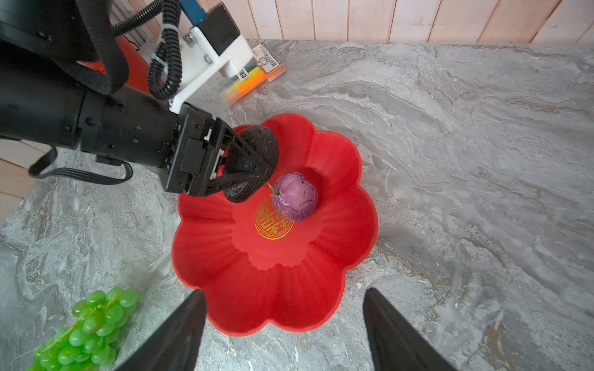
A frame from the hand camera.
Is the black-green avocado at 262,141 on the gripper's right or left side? left
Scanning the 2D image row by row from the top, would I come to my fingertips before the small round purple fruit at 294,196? no
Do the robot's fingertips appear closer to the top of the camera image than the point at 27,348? yes
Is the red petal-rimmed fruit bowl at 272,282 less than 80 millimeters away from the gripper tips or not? no
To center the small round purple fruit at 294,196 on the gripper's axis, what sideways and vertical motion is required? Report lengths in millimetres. 9 to the right / 35 down
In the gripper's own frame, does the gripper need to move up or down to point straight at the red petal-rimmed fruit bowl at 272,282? down
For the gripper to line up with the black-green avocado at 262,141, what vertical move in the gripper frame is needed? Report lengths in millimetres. 23 up
